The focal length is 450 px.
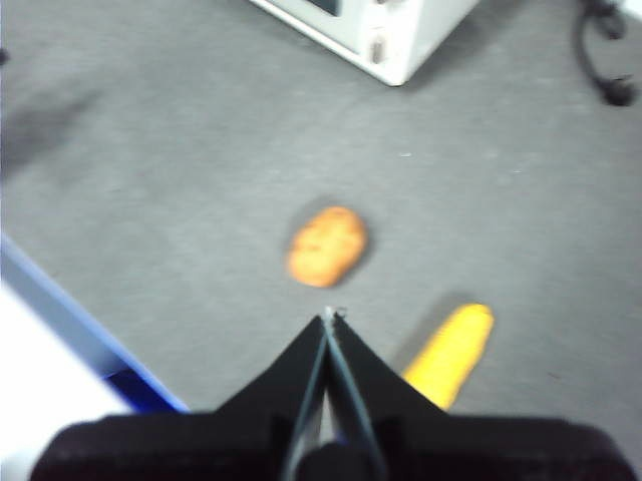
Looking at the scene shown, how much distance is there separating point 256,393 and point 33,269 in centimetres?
48.5

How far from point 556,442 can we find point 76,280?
1.656 ft

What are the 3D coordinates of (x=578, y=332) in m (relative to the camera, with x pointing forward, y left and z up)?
(0.475, -0.261, -0.098)

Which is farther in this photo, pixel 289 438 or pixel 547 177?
pixel 547 177

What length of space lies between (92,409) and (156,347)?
3.06 inches

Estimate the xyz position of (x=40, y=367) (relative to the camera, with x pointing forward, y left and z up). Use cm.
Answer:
(43.7, 27.8, -12.4)

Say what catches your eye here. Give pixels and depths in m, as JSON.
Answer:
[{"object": "corn cob", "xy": [450, 351], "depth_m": 0.420}, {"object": "potato", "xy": [326, 247], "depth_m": 0.444}]

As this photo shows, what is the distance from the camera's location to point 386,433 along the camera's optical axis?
0.07m

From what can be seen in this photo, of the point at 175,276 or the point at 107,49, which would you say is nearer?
the point at 175,276

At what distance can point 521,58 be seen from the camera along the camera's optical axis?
620mm

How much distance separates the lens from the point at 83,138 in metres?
0.54

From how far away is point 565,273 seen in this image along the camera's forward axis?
0.50m

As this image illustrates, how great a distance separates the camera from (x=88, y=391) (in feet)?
1.42

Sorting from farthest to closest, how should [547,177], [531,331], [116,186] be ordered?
[547,177] > [116,186] > [531,331]

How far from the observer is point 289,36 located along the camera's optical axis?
0.61 m

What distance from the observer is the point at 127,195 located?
51.0 centimetres

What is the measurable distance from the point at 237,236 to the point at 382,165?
7.57 inches

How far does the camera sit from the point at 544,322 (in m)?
0.48
